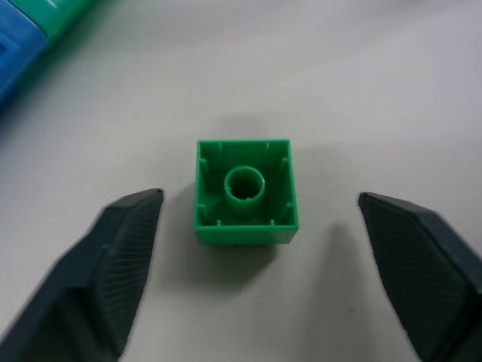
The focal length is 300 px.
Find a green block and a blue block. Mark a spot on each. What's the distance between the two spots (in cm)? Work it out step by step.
Green block: at (245, 205), depth ≈ 9.8 cm
Blue block: at (22, 41), depth ≈ 12.3 cm
Gap across the image ≈ 11.4 cm
Depth gap = 12.3 - 9.8 = 2.5 cm
Straight-line distance = √(gap across the image² + depth gap²) = √(11.4² + 2.5²) = 11.7 cm
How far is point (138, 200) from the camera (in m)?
0.084
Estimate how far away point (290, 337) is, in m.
0.097
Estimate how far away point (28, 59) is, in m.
0.126
